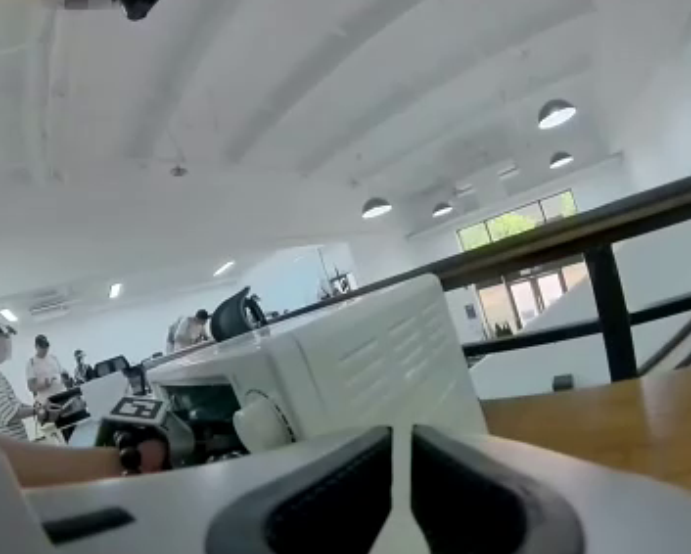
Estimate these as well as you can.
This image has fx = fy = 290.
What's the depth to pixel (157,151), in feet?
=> 11.7 feet
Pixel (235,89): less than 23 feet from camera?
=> yes
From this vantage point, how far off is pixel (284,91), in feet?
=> 11.0 feet
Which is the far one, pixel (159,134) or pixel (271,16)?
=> pixel (159,134)
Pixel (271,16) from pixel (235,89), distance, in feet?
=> 3.3 feet
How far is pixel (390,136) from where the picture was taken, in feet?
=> 15.4 feet
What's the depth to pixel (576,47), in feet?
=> 9.0 feet
